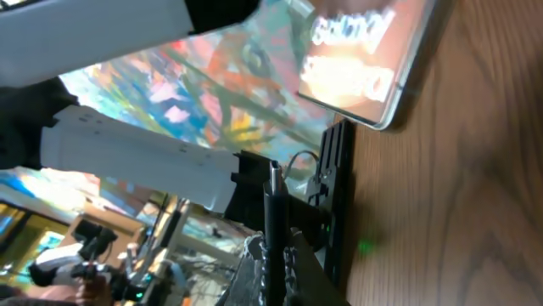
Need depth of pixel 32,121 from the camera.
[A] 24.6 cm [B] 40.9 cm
[A] 24.6 cm

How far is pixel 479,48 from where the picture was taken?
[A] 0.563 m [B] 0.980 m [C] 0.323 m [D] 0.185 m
[C] 0.323 m

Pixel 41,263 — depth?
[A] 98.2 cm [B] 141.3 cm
[A] 98.2 cm

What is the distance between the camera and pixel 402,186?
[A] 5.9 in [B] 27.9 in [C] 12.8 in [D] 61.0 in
[C] 12.8 in

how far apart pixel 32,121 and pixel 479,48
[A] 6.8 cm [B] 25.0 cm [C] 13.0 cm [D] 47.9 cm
[D] 47.9 cm

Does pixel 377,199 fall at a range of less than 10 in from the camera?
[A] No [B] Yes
[A] No

